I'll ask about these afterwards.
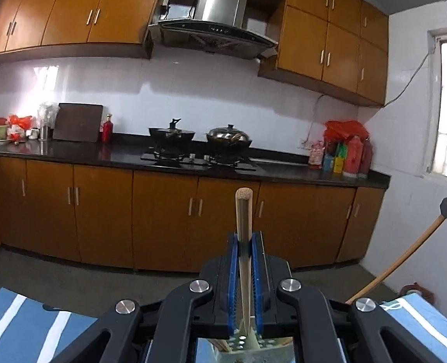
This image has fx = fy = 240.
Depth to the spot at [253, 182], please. 4.7 feet
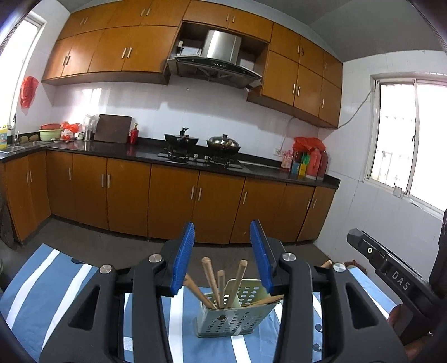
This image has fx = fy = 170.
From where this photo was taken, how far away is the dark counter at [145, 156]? 4.0 feet
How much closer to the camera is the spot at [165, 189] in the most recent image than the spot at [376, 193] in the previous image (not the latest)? 1.3 feet
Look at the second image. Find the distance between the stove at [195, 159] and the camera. 4.6 feet
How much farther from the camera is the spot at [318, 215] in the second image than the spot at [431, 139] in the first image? 1.4 feet
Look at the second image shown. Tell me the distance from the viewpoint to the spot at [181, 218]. 4.5 feet
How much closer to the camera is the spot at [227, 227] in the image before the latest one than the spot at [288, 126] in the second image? 1.6 feet
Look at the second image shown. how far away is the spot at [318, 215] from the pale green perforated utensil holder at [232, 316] 6.1 feet
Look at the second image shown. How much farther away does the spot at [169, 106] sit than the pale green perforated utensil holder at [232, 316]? 4.5 feet
